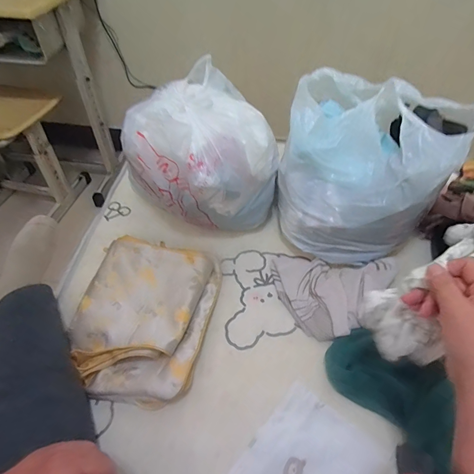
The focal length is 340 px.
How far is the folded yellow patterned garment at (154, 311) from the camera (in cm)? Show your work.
Endpoints: (163, 243), (112, 401)
Actual size ≈ 27.7 cm
Size in the image = √((163 − 112)² + (401 − 243)²) = 166 px
Depth = focal length × actual size / size in the image = 340 × 27.7 / 166 = 56.7 cm
